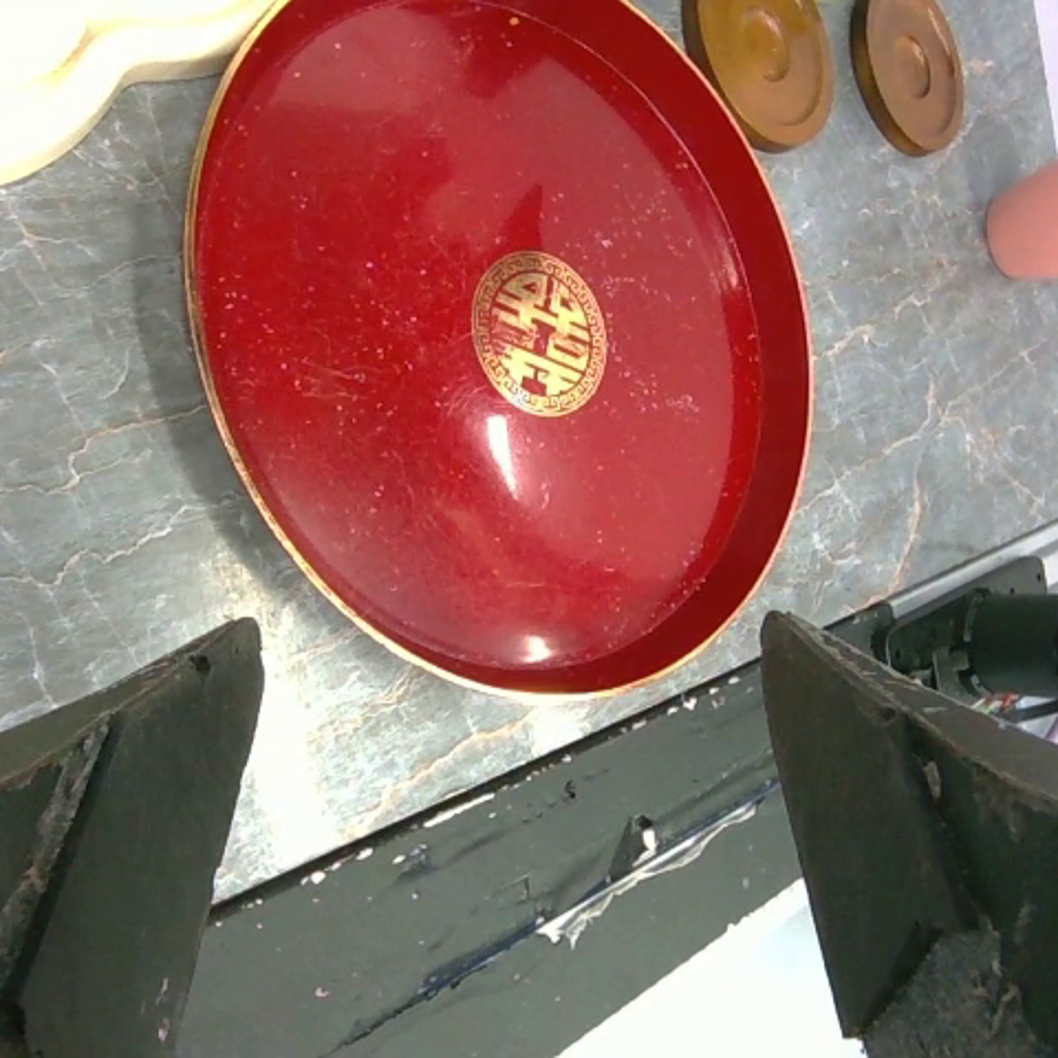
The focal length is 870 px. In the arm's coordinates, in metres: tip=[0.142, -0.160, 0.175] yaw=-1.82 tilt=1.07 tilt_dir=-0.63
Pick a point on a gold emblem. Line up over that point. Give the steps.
Gold emblem: at (538, 325)
Going straight down, the gripper lands at: (224, 628)
Error right in the image ≈ 0.126 m
Error up in the image ≈ 0.126 m
Image right, in the arm's axes = (cos(yaw), sin(yaw)) = (cos(-1.82), sin(-1.82)) = (-0.247, -0.969)
Image up, in the arm's axes = (-sin(yaw), cos(yaw)) = (0.969, -0.247)
Move = error right · image right + error up · image up = 0.126 · (-0.247, -0.969) + 0.126 · (0.969, -0.247) = (0.091, -0.153) m
Target = tip + move = (0.142, -0.160) + (0.091, -0.153) = (0.233, -0.313) m
Distance to move = √(0.091² + (-0.153)²) = 0.178 m
Lined up to begin with (within 0.02 m)? 0.178 ≥ 0.02, so no
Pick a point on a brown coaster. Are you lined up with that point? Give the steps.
Brown coaster: at (763, 49)
Going straight down, the gripper lands at: (224, 628)
Error right in the image ≈ 0.272 m
Error up in the image ≈ 0.305 m
Image right, in the arm's axes = (cos(yaw), sin(yaw)) = (cos(-1.82), sin(-1.82)) = (-0.247, -0.969)
Image up, in the arm's axes = (-sin(yaw), cos(yaw)) = (0.969, -0.247)
Move = error right · image right + error up · image up = 0.272 · (-0.247, -0.969) + 0.305 · (0.969, -0.247) = (0.228, -0.339) m
Target = tip + move = (0.142, -0.160) + (0.228, -0.339) = (0.370, -0.499) m
Distance to move = √(0.228² + (-0.339)²) = 0.409 m
Lined up (within 0.02 m)? 0.409 ≥ 0.02, so no
